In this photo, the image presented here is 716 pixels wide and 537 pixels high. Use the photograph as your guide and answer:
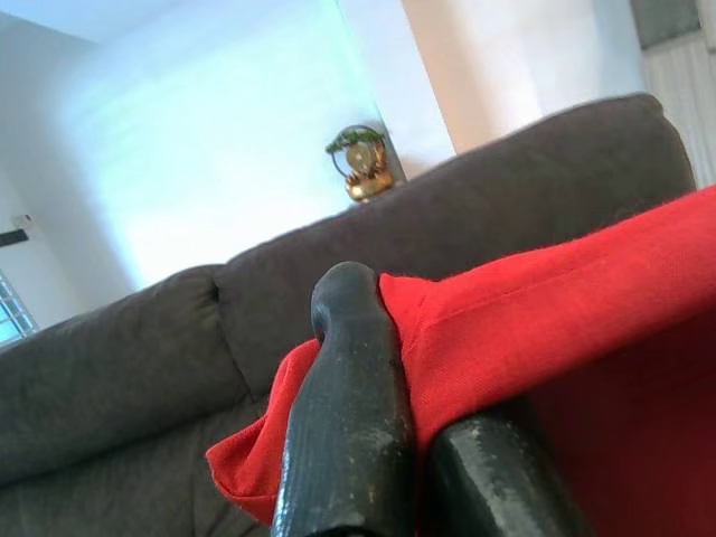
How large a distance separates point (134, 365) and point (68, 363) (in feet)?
0.370

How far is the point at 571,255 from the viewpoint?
0.061 metres

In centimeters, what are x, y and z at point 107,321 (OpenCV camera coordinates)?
(-39.1, 8.4, 70.0)

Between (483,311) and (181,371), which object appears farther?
(181,371)

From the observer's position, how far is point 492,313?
0.059m

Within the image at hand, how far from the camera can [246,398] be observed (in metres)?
0.698

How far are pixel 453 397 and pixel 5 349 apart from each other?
908 millimetres

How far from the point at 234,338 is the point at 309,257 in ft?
0.549

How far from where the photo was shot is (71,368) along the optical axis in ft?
2.274

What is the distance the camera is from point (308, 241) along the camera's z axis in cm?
64.9

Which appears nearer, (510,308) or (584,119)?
(510,308)

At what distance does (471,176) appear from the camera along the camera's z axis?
599mm

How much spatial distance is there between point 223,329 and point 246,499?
2.054 ft

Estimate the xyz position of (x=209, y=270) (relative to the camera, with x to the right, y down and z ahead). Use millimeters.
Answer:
(-241, 4, 725)

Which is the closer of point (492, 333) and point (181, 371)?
point (492, 333)

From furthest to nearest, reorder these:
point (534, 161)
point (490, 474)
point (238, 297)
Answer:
point (238, 297)
point (534, 161)
point (490, 474)

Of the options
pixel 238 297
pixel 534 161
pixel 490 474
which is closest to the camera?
pixel 490 474

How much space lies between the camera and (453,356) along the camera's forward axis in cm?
5.7

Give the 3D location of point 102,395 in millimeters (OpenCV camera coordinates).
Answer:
(-392, 194, 685)

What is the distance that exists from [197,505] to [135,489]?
10.4 cm

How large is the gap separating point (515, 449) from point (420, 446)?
1.1cm

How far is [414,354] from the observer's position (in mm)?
59

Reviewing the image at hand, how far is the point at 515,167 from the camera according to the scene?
585 mm
